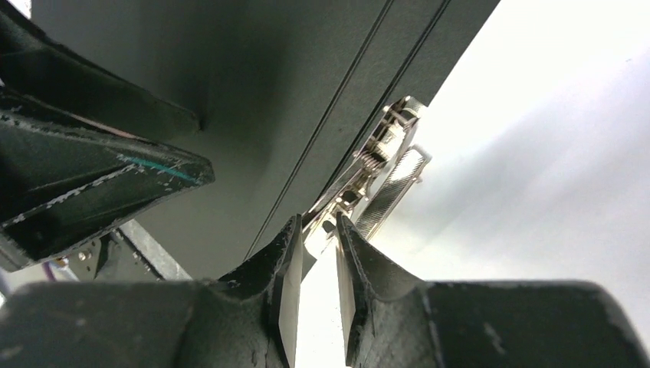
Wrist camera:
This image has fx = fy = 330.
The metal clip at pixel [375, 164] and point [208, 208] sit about 13 centimetres from each other.
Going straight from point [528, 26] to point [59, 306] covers 14 centimetres.
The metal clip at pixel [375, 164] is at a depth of 15 centimetres.
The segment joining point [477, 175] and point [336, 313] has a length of 11 centimetres.
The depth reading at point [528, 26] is 11 centimetres.
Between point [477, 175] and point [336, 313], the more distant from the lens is point [336, 313].
